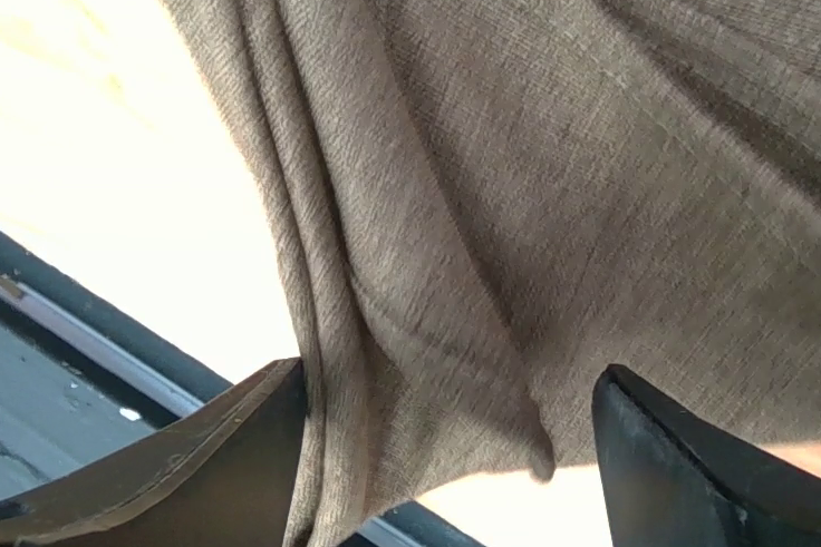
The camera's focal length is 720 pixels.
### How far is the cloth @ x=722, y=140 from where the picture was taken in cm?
The camera is 13.5 centimetres from the cloth.

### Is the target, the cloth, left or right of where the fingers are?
Looks like right.

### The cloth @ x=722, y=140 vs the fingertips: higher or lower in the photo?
The cloth @ x=722, y=140 is higher in the photo.

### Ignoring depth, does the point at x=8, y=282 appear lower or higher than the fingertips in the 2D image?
The point at x=8, y=282 is higher in the 2D image.

